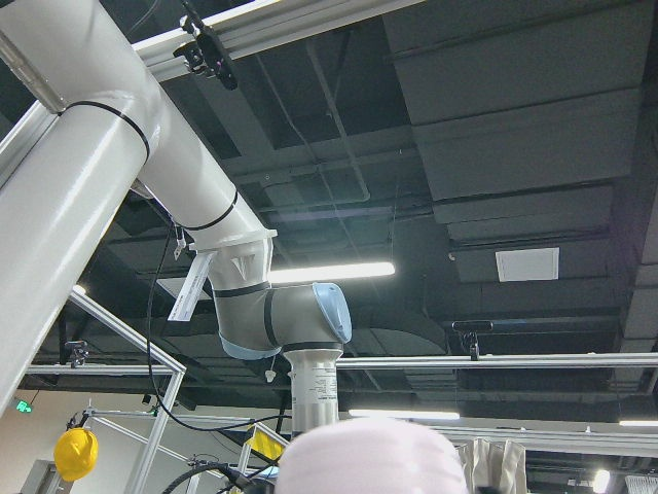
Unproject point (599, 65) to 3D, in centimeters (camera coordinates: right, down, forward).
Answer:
(142.0, -94.9, 249.7)

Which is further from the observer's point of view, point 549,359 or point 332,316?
point 549,359

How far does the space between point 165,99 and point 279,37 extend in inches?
7.68

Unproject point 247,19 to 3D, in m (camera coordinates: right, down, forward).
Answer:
(-0.120, -0.326, 0.685)

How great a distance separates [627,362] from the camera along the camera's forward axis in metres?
1.30

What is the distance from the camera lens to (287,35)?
0.69m

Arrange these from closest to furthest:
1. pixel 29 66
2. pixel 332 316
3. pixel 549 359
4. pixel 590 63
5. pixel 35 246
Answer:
1. pixel 35 246
2. pixel 29 66
3. pixel 332 316
4. pixel 549 359
5. pixel 590 63

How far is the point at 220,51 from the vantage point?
0.62 metres

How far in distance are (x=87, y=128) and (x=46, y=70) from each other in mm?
98

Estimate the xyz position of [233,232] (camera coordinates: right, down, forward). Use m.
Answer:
(-0.175, -0.024, 0.863)

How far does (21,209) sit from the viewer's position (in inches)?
20.68

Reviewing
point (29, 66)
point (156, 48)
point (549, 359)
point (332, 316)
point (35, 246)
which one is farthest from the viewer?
point (549, 359)

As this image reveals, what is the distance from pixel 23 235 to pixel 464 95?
8.715 ft

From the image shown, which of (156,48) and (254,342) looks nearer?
(156,48)

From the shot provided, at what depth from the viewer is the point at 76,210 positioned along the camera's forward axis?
56.2cm

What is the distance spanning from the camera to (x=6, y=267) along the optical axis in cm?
49.0

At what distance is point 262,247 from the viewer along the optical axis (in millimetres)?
910

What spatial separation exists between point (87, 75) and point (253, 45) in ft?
0.77

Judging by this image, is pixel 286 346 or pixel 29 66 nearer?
pixel 29 66

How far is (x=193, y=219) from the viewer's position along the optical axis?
0.82 meters

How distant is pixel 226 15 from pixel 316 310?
507mm

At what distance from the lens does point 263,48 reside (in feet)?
2.37

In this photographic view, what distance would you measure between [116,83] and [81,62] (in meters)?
0.05
